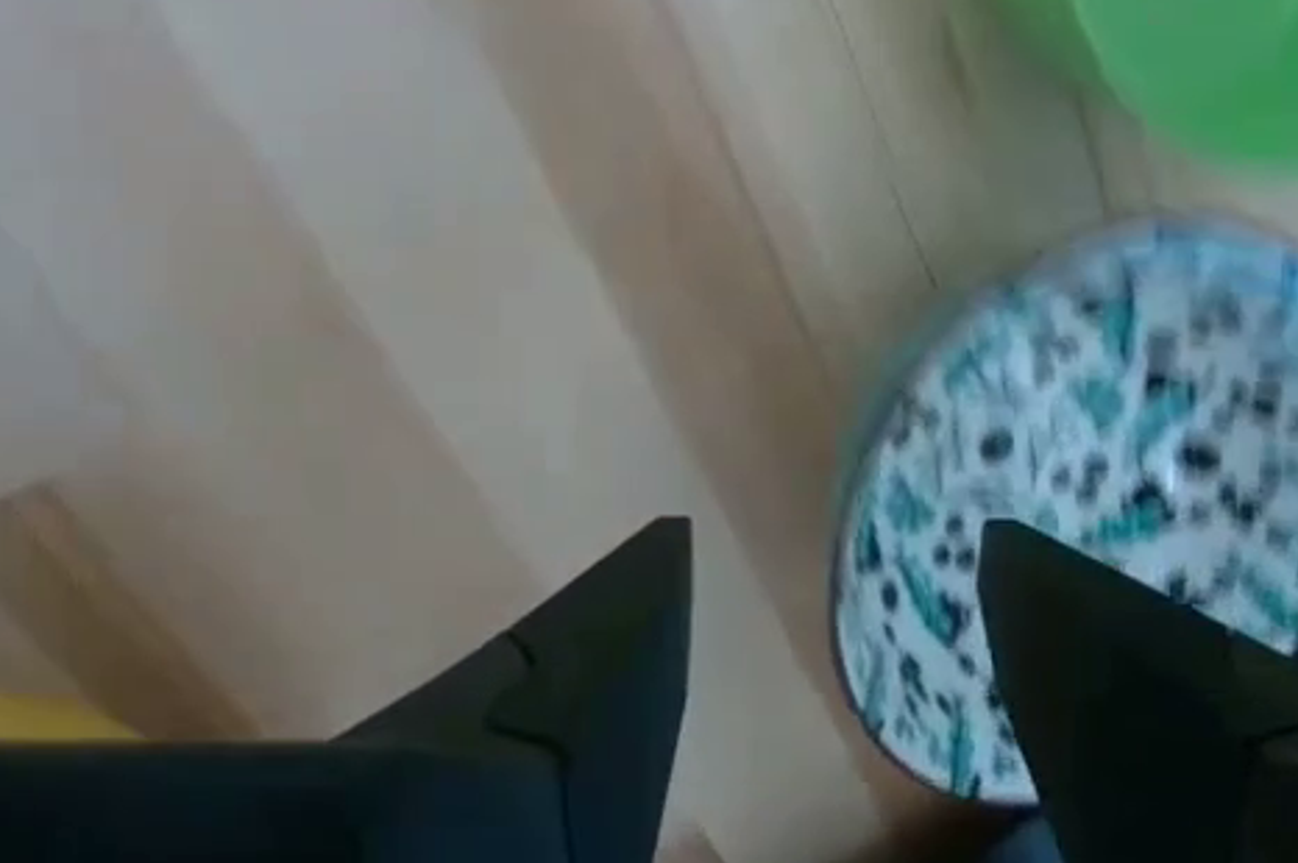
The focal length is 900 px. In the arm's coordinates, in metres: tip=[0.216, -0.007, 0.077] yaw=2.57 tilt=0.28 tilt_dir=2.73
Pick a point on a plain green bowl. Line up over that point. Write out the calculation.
Plain green bowl: pixel (1288, 18)
Spot straight below the gripper: (687, 360)
Gap right in the picture ≈ 0.132 m
Gap up in the picture ≈ 0.071 m
Picture right, in the arm's axes = (cos(yaw), sin(yaw)) = (cos(2.57), sin(2.57)) = (-0.841, 0.541)
Picture up, in the arm's axes = (-sin(yaw), cos(yaw)) = (-0.541, -0.841)
Move = gap right × picture right + gap up × picture up = 0.132 × (-0.841, 0.541) + 0.071 × (-0.541, -0.841) = (-0.149, 0.012) m
Target = tip + move = (0.216, -0.007) + (-0.149, 0.012) = (0.067, 0.005) m
Distance to move = √((-0.149)² + 0.012²) = 0.149 m
Lined up before the move (within 0.02 m)? 0.149 ≥ 0.02, so no
